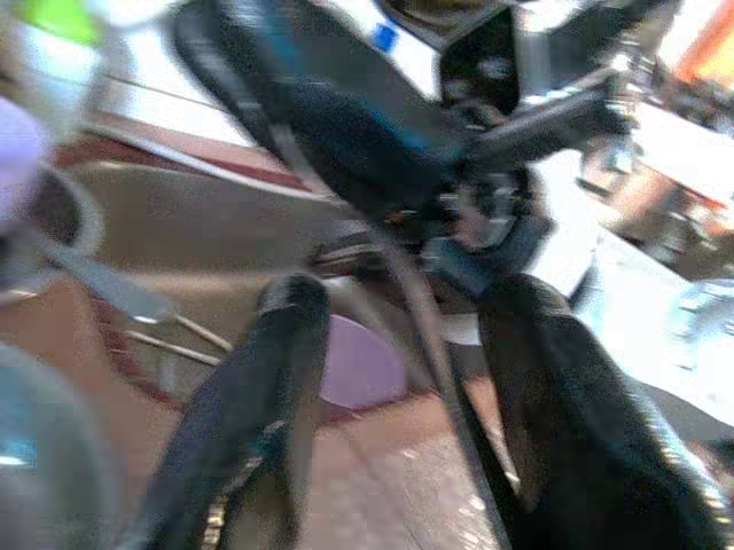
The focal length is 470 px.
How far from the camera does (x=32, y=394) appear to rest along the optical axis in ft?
0.535

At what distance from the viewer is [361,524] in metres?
0.212

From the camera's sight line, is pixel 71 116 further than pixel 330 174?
Yes

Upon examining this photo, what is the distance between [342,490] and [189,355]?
11.63 inches

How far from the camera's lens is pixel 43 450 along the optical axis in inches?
6.29

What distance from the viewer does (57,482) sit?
158mm

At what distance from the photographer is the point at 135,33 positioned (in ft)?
1.449

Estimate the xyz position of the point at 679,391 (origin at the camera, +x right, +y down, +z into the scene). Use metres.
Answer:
(0.114, 0.042, 0.166)

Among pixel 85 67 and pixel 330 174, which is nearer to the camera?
pixel 330 174

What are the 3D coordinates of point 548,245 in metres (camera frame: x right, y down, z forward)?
(0.056, -0.009, 0.142)

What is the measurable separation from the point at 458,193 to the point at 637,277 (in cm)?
10.7

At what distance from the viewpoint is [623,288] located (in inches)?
7.00

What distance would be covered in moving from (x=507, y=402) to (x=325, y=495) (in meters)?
0.165

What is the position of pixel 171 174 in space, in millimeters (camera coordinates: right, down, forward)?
(-192, -99, 452)

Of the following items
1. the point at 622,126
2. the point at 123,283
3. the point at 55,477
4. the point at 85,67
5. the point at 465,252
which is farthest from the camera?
the point at 85,67

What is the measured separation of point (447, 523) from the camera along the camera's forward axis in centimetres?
23.4

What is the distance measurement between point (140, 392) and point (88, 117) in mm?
352

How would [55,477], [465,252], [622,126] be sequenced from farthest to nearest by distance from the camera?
[55,477], [465,252], [622,126]

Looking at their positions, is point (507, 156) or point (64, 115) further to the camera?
point (64, 115)

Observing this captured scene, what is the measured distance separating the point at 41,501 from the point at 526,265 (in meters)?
0.177

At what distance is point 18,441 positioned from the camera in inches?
6.26

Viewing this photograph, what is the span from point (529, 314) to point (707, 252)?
101.2cm

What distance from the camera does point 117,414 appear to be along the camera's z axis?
0.666 feet
